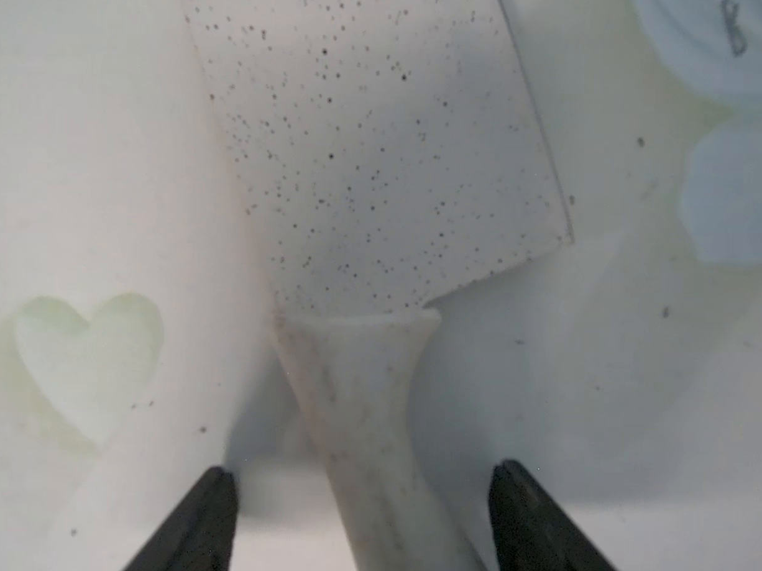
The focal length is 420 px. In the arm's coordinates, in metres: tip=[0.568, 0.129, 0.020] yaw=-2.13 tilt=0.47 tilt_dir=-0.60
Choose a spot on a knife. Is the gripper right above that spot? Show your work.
Knife: pixel (362, 99)
Where the gripper would land: (346, 471)
Offset right in the picture ≈ 0.003 m
Offset up in the picture ≈ 0.081 m
Picture right, in the arm's axes = (cos(yaw), sin(yaw)) = (cos(-2.13), sin(-2.13)) = (-0.531, -0.848)
Picture up, in the arm's axes = (-sin(yaw), cos(yaw)) = (0.848, -0.531)
Move = offset right × picture right + offset up × picture up = 0.003 × (-0.531, -0.848) + 0.081 × (0.848, -0.531) = (0.067, -0.046) m
Goal = tip + move = (0.568, 0.129) + (0.067, -0.046) = (0.635, 0.083) m
Distance to move = √(0.067² + (-0.046)²) = 0.081 m
Lined up (within 0.02 m)? 0.081 ≥ 0.02, so no
